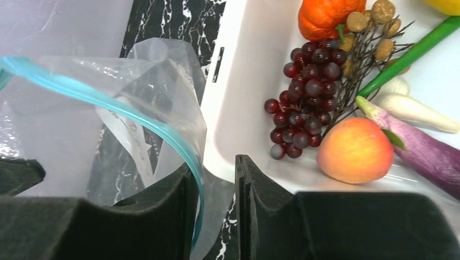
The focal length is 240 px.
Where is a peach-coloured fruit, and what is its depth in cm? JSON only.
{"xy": [355, 150], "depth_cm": 23.4}
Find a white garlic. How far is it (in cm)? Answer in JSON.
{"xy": [415, 108], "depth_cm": 24.6}
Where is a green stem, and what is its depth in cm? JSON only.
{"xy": [407, 57], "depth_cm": 26.0}
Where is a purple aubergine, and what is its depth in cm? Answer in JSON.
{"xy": [428, 154], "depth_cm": 22.9}
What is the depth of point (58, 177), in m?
0.54
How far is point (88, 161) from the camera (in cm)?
56.1
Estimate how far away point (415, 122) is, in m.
0.26
